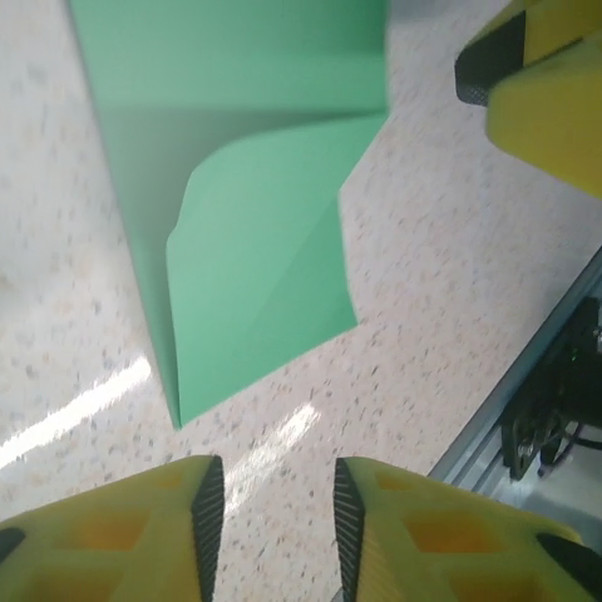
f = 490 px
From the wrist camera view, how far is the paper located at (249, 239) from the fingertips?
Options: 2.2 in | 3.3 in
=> 3.3 in
